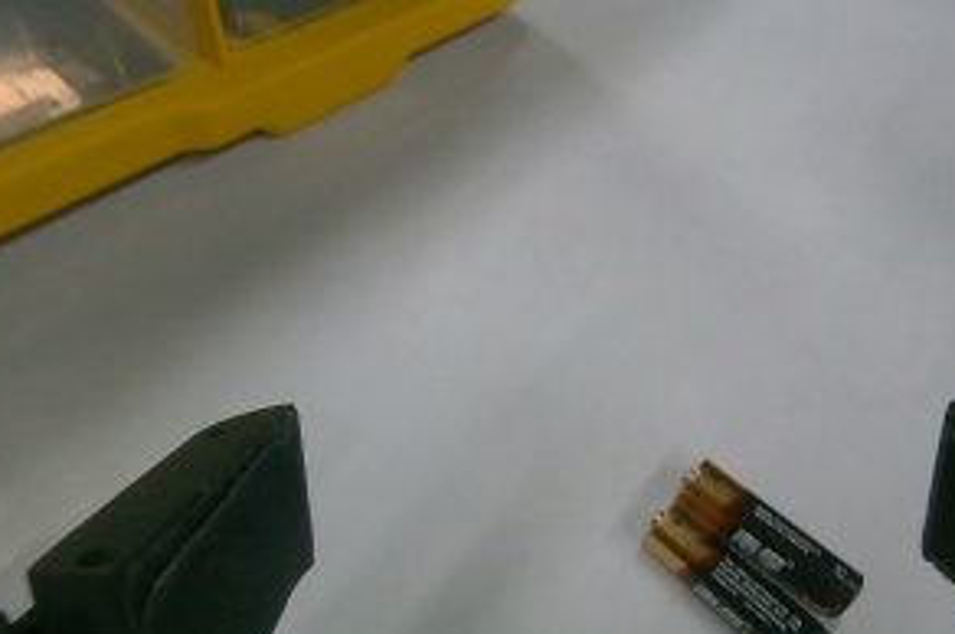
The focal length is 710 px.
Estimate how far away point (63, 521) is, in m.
0.16
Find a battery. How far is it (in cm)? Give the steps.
Location: (737, 517)
Endpoints: (685, 481), (849, 601)
Size in the image = √((849 - 685)² + (601 - 481)²) = 203 px
Physical size ≈ 4.9 cm
Distance = focal length × physical size / size in the image = 710 × 4.9 / 203 = 17.1 cm
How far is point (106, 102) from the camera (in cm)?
19.1
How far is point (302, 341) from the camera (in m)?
0.19
